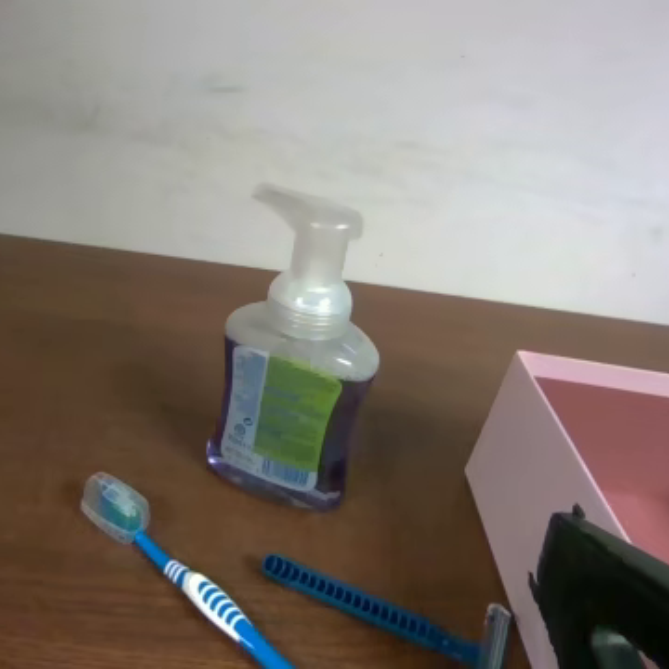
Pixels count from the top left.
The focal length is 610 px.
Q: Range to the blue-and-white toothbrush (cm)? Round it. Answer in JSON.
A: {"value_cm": 30}
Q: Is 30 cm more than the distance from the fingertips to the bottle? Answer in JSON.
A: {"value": true}
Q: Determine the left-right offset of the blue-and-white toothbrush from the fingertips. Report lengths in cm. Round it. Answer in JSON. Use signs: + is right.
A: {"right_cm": -7}
